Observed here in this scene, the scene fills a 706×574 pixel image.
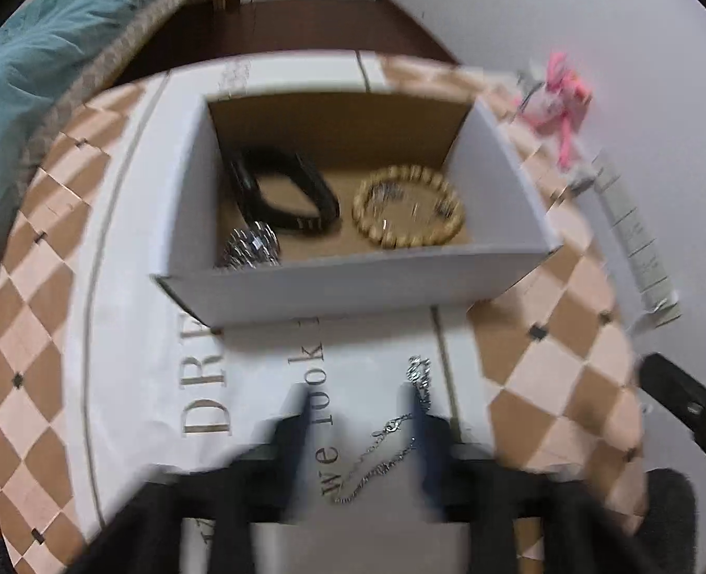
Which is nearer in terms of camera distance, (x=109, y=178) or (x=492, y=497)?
(x=492, y=497)

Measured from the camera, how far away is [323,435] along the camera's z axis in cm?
15.4

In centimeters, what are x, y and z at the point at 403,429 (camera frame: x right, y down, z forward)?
(2.8, 7.7, 16.0)

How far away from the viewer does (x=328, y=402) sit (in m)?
0.16

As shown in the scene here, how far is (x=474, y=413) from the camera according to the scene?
0.549 ft

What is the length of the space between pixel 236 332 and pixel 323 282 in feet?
0.23

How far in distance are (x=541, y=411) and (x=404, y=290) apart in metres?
0.13

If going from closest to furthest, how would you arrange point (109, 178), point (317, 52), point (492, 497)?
point (492, 497), point (109, 178), point (317, 52)

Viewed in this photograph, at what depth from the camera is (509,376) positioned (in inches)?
7.04

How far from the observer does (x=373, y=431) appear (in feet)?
0.52

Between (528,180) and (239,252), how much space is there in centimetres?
17.3

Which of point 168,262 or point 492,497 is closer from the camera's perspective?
point 492,497

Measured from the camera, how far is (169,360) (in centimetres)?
15.8

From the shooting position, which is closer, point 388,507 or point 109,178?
point 388,507

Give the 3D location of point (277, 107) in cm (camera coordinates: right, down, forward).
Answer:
(-4.6, -11.0, 17.0)

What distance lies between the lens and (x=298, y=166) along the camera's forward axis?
199 millimetres

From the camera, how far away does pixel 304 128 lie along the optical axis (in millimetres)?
189

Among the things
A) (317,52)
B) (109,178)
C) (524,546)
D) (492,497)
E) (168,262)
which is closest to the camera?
(492,497)

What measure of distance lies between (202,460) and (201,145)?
6.73 inches

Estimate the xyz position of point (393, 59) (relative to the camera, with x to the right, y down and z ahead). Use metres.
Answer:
(0.047, -0.281, 0.320)

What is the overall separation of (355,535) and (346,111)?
0.25m

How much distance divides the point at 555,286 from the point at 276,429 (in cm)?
22.2

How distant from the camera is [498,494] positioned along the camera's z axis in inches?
2.26
